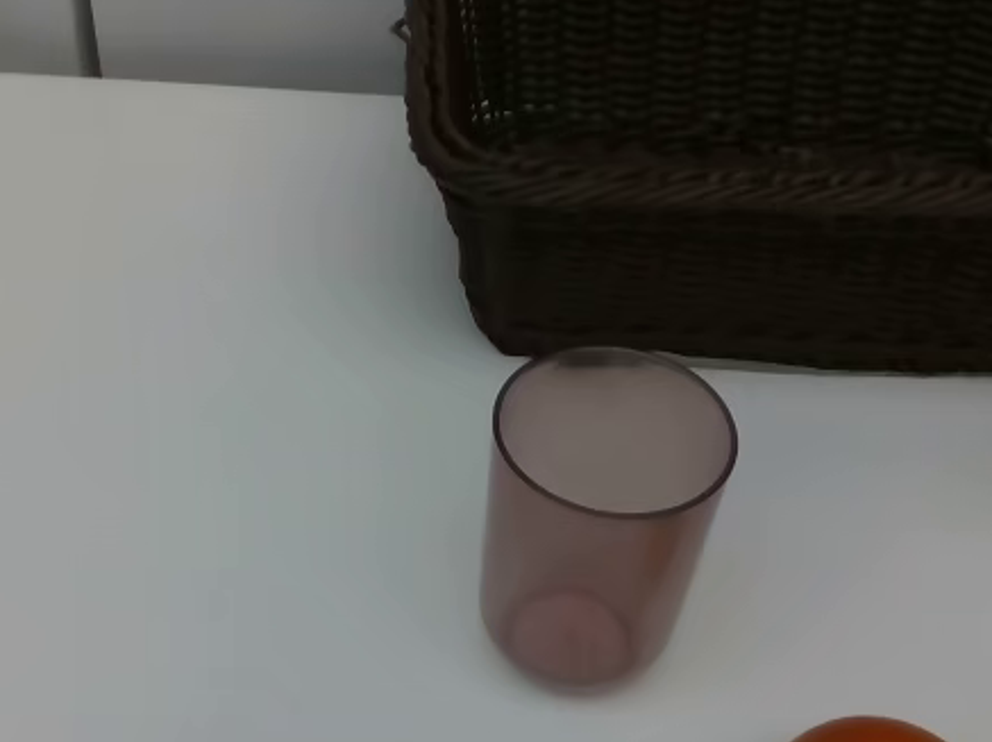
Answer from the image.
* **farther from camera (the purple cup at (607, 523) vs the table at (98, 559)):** The table.
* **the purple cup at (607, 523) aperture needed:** 2.6 inches.
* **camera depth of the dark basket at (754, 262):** 19.6 inches.
